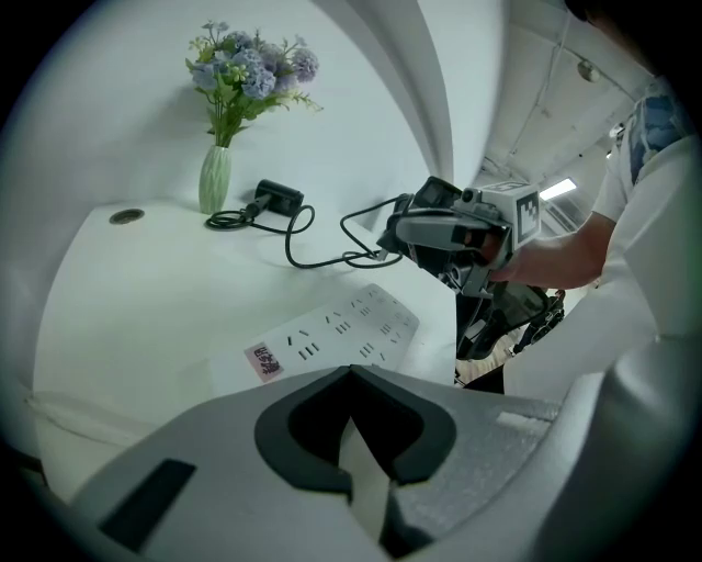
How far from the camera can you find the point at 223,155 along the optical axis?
20.3 cm

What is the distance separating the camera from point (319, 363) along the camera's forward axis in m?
0.11

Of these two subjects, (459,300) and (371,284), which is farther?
(459,300)

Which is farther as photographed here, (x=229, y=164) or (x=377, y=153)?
(x=377, y=153)

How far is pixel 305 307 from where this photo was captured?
191mm

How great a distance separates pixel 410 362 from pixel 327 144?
0.66 meters

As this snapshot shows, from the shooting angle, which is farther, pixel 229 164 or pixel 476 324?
pixel 476 324

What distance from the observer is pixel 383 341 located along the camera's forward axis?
0.16 m

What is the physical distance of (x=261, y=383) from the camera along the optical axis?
0.276 feet

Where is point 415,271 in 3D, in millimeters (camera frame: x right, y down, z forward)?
(206, -27, 511)

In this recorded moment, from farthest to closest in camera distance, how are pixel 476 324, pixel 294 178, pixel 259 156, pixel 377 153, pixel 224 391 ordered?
pixel 476 324, pixel 377 153, pixel 294 178, pixel 259 156, pixel 224 391

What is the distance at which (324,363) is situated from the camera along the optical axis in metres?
0.12

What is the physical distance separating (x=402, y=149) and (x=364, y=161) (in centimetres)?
34.6

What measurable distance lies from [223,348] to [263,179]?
1.372ft

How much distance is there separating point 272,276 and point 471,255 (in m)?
0.27

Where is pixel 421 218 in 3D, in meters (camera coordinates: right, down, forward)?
(0.074, -0.064, 0.159)

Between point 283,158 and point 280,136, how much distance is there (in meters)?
0.07

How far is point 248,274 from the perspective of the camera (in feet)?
0.63

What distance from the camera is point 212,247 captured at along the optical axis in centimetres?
19.5

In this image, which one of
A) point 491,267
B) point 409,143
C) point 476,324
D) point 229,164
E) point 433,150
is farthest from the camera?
point 433,150

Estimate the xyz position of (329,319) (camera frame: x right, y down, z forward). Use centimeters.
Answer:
(-2.0, 3.8, 15.4)

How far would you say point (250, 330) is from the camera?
137 mm

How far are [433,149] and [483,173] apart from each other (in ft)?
13.34
